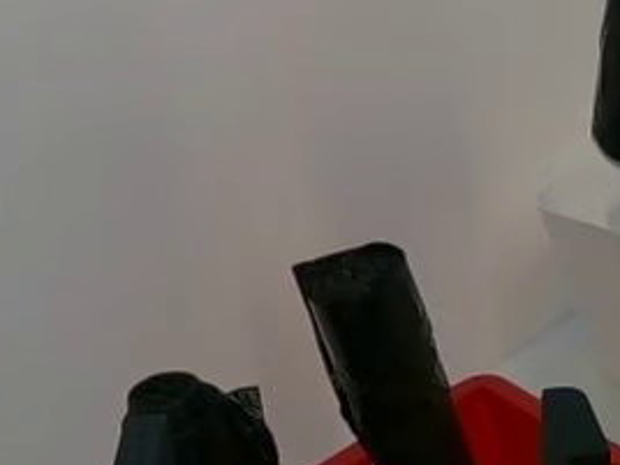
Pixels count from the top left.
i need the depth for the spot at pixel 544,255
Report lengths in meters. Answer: 0.584 meters
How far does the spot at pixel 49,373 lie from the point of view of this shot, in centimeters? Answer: 45.9 centimeters
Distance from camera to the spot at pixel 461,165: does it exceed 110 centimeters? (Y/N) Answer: N
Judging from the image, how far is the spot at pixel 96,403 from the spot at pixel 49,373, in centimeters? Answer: 3.0 centimeters
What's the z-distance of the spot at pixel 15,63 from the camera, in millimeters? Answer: 417 millimeters
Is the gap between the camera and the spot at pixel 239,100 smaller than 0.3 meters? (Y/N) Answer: N
